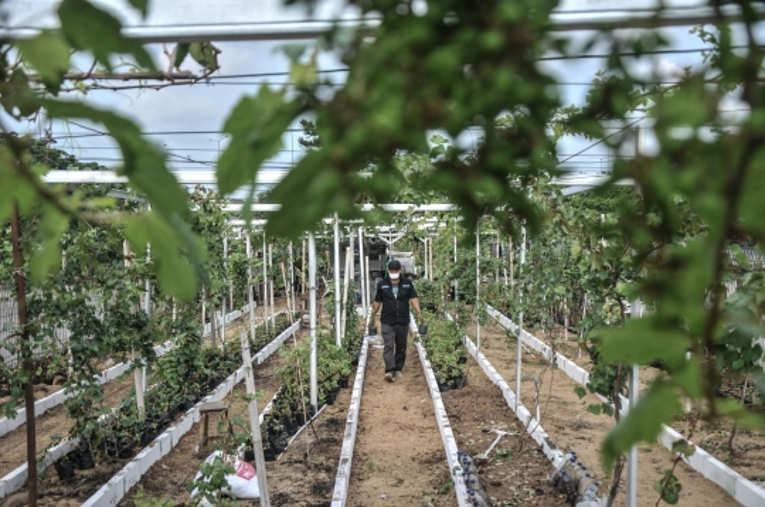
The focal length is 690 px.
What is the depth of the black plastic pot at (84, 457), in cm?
581.6
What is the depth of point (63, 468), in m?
5.551
